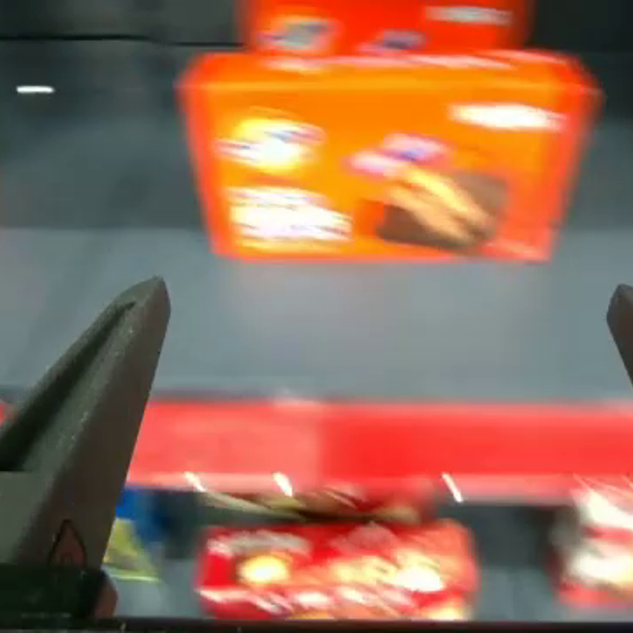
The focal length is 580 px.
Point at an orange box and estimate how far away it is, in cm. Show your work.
Position in the image: (400, 155)
Edge pixels: (388, 57), (388, 257)
Span in the image = 257 - 57 = 200 px
True span ~ 10.4 cm
Depth = focal length * true span / span in the image = 580 * 10.4 / 200 = 30.2 cm
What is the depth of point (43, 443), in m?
0.084
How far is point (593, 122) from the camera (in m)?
0.460
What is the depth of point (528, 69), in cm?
26.9
